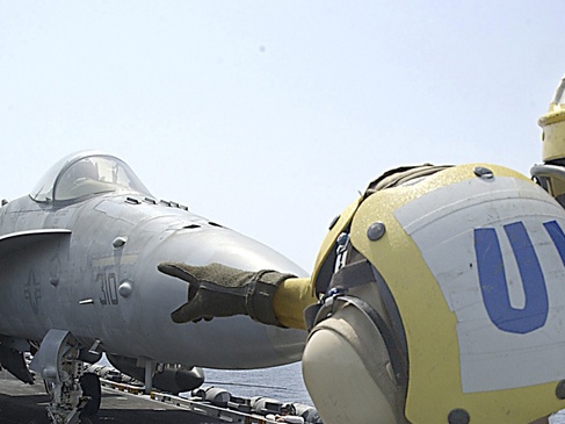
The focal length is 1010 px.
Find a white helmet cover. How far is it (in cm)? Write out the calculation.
Pixel: (482, 302)
Edges: (421, 179), (540, 416)
Size in pixels = sqrt((540 - 421)^2 + (416 - 179)^2) = 265 px
Real size: about 22.5 cm
Depth = focal length * real size / size in pixels = 1010 * 22.5 / 265 = 85.8 cm
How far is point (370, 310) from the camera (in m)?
0.872
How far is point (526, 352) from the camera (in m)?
0.845
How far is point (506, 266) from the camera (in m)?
0.854
